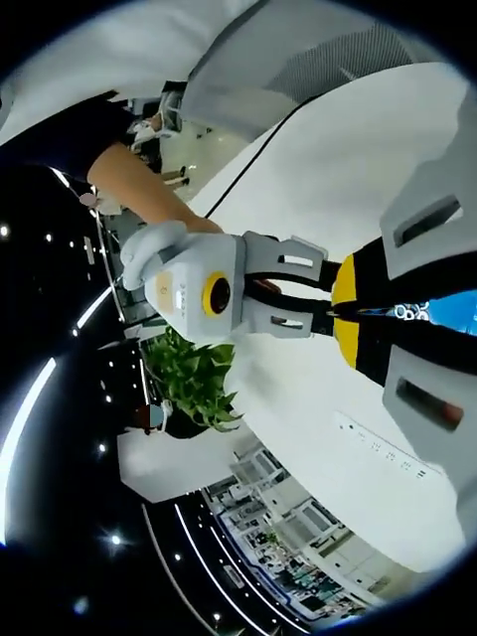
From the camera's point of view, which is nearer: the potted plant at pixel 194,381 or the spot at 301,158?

spot at 301,158

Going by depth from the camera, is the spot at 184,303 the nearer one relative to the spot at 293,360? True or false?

true

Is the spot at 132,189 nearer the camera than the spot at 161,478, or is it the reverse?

spot at 132,189

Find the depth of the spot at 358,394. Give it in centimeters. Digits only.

31.0

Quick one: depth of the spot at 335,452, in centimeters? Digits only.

40.4

